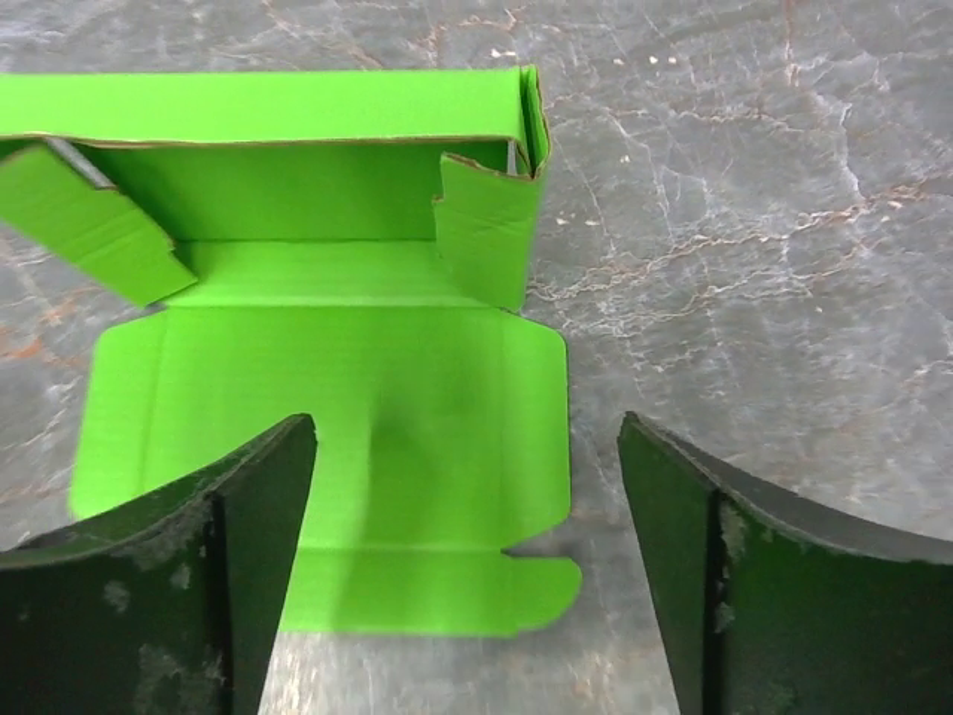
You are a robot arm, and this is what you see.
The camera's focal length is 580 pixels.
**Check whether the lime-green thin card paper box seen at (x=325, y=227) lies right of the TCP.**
No.

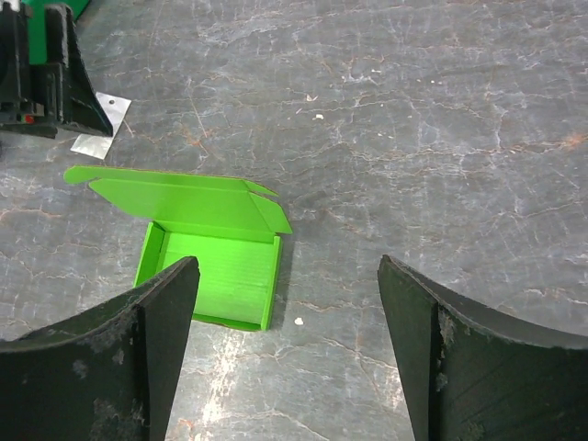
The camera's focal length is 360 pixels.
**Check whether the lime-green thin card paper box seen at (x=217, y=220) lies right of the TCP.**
No.

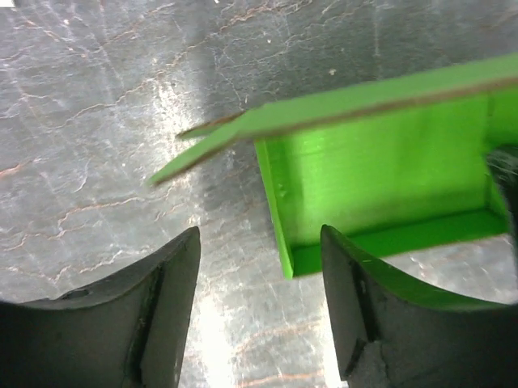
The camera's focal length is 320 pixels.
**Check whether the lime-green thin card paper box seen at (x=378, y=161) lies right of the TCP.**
Yes.

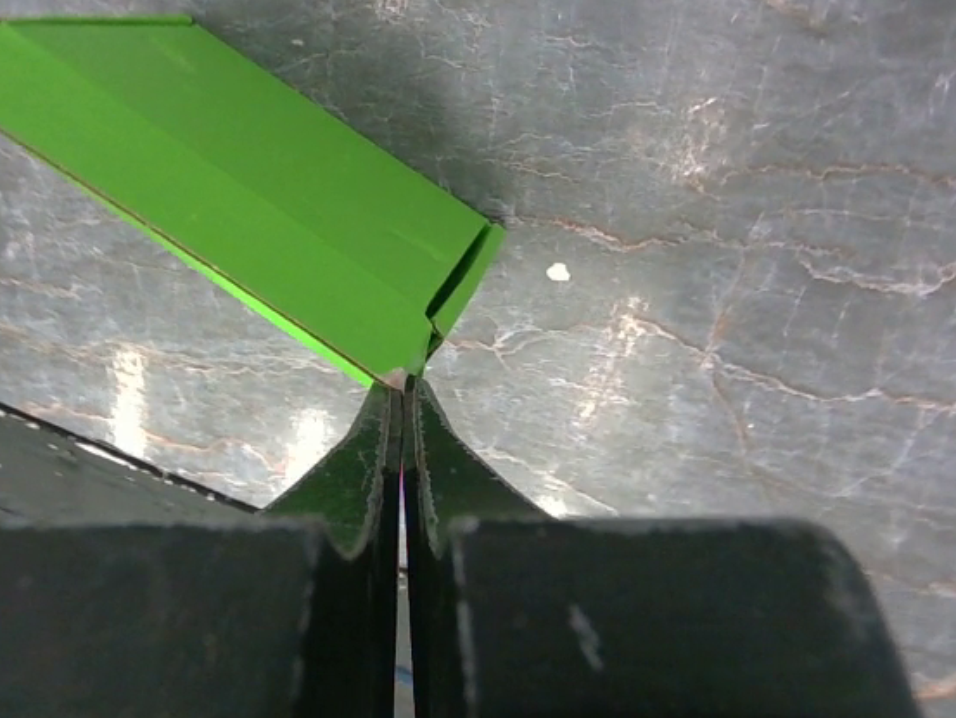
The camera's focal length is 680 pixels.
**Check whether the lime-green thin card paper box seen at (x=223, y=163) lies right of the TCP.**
No.

